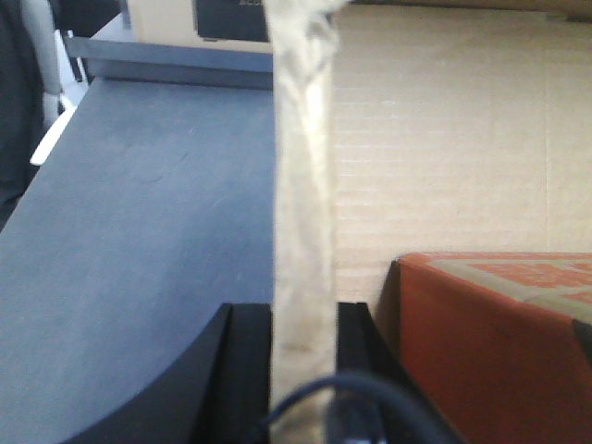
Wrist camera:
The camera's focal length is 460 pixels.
Say how much deeper the orange-red printed box at (490, 342) sits than the spot at (191, 415). Roughly is fine.
=> Approximately 87 millimeters
Next: the spot at (128, 137) or the spot at (417, 209), which is closer to the camera?
=> The spot at (417, 209)
Quick one: depth of the spot at (503, 169)? Roughly is fine.
=> Approximately 264 millimeters
distance from camera to the spot at (111, 233)? Roughly is fine.
=> Approximately 618 millimeters
Need depth of the spot at (368, 265) from the camera. Roughly is fine.
=> Approximately 248 millimeters
Estimate how far from the lens the spot at (104, 361) is. Roughly is fine.
=> Approximately 488 millimeters
